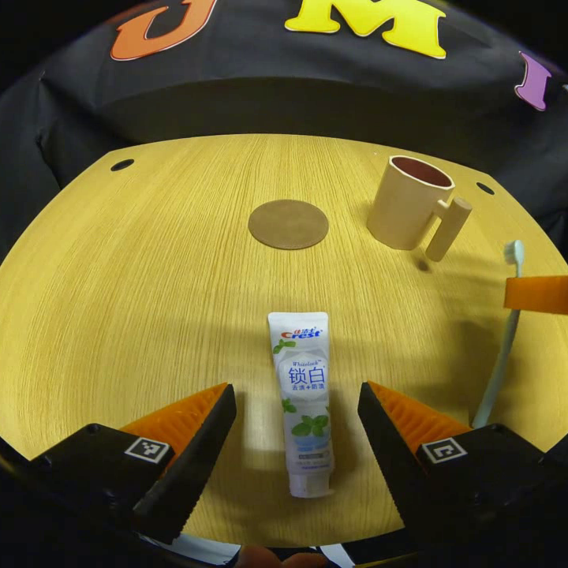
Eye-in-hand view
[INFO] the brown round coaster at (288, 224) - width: 0.084 m
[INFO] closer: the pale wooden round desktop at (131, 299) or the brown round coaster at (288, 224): The pale wooden round desktop
